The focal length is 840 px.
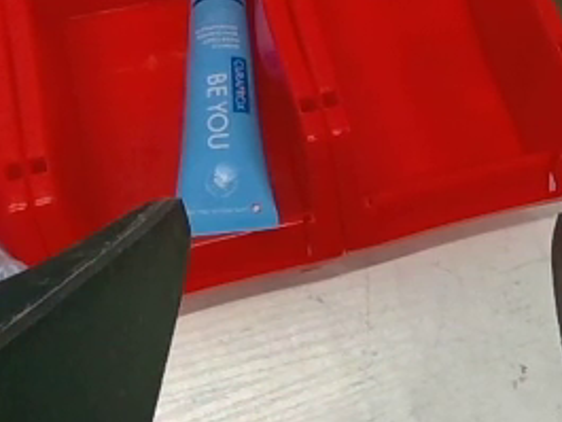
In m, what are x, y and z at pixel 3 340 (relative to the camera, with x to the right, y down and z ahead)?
(-0.028, 0.013, 0.091)

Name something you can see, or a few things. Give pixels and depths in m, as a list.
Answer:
- red bin (420, 183): 0.378 m

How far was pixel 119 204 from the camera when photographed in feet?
1.375

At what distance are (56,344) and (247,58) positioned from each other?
0.317 meters

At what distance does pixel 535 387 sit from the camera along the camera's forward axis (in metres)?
0.393

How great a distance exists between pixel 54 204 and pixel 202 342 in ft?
0.337

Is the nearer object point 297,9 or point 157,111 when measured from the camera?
point 297,9

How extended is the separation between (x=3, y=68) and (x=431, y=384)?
23.6 centimetres

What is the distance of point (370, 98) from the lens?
43.3 centimetres

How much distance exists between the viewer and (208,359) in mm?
401

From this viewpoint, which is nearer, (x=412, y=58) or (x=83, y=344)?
(x=83, y=344)

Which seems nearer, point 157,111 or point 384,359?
point 384,359

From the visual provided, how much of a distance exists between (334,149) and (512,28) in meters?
0.122

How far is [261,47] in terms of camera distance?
15.43 inches

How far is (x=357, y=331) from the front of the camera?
0.403 metres

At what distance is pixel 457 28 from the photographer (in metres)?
0.447

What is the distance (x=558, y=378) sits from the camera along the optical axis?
0.394 metres

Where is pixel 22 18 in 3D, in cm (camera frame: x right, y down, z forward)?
(-11.0, -8.3, 36.7)
